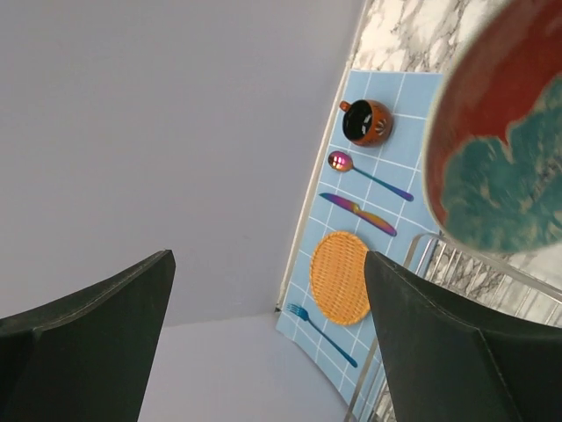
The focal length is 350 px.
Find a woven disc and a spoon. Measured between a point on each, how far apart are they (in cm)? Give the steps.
Woven disc: pixel (338, 287), depth ≈ 68.4 cm
Spoon: pixel (340, 162), depth ≈ 68.7 cm
Difference across the image ≈ 25.0 cm
Depth difference = 68.7 − 68.4 = 0.3 cm
Total distance = √(difference across the image² + depth difference²) = √(25.0² + 0.3²) = 25.0 cm
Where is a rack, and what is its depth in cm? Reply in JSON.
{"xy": [485, 279], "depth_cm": 47.0}
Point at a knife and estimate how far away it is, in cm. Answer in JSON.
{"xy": [336, 200], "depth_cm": 71.4}
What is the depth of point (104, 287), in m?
0.101
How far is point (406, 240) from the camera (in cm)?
57.5
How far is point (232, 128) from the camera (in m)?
0.651
